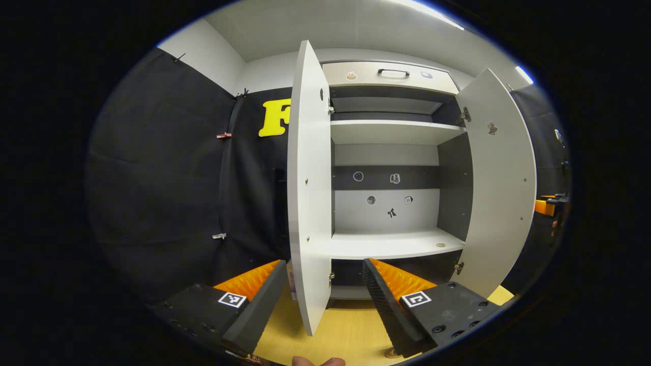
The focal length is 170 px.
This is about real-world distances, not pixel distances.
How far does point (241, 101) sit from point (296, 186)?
122.4cm

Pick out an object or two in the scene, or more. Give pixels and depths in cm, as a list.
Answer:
- small round disc [440, 245]: 42.5 cm
- grey cabinet [391, 76]: 40.4 cm

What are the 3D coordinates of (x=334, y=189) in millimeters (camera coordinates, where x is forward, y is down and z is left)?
(707, 20, -44)

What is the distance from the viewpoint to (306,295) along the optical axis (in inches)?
8.55

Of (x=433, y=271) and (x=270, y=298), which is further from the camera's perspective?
(x=433, y=271)

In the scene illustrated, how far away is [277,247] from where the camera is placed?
92.1cm

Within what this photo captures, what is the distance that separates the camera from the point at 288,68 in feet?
3.482

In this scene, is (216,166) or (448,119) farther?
(216,166)

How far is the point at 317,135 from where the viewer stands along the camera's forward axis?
307mm

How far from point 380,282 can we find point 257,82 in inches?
63.73

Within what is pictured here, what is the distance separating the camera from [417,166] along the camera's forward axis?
0.650 meters

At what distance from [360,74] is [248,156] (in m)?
0.836

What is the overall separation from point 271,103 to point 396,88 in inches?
34.00

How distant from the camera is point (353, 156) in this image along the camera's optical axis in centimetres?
69.6

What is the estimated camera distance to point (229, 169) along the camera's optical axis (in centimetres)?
92.9

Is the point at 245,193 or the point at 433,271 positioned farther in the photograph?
the point at 245,193

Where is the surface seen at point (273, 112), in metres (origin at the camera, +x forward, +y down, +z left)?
(0.960, -0.559, 0.344)

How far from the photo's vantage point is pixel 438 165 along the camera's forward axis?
630mm
